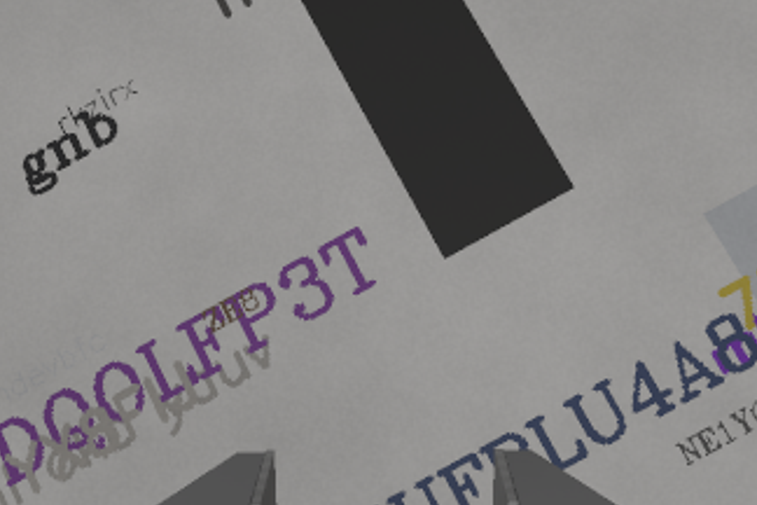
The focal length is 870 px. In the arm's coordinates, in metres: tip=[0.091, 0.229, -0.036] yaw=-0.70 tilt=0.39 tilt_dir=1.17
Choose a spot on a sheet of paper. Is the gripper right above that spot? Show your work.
Sheet of paper: pixel (358, 190)
Where the gripper would land: (397, 477)
Gap right in the picture ≈ -0.006 m
Gap up in the picture ≈ 0.047 m
Picture right, in the arm's axes = (cos(yaw), sin(yaw)) = (cos(-0.70), sin(-0.70)) = (0.765, -0.644)
Picture up, in the arm's axes = (-sin(yaw), cos(yaw)) = (0.644, 0.765)
Move = gap right × picture right + gap up × picture up = -0.006 × (0.765, -0.644) + 0.047 × (0.644, 0.765) = (0.026, 0.040) m
New position = tip + move = (0.091, 0.229) + (0.026, 0.040) = (0.117, 0.269) m
Length of the move = √(0.026² + 0.040²) = 0.048 m
Lined up (within 0.02 m)? 0.048 ≥ 0.02, so no
